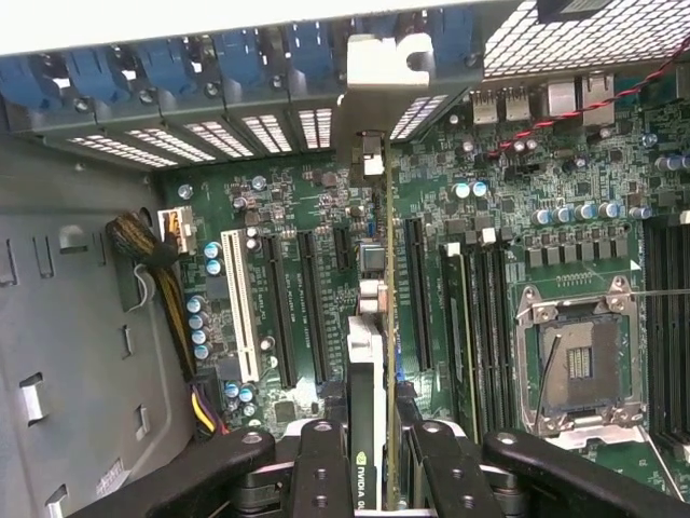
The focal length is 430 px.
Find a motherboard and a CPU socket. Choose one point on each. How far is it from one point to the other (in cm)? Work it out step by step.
Motherboard: pixel (540, 250), depth ≈ 24.7 cm
CPU socket: pixel (593, 383), depth ≈ 26.1 cm
Difference in the image plane ≈ 9.1 cm
Depth difference = 26.1 − 24.7 = 1.4 cm
Distance = √(difference in the image plane² + depth difference²) = √(9.1² + 1.4²) = 9.2 cm
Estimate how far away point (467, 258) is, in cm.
24.4
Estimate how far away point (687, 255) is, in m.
0.252
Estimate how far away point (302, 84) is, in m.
0.133
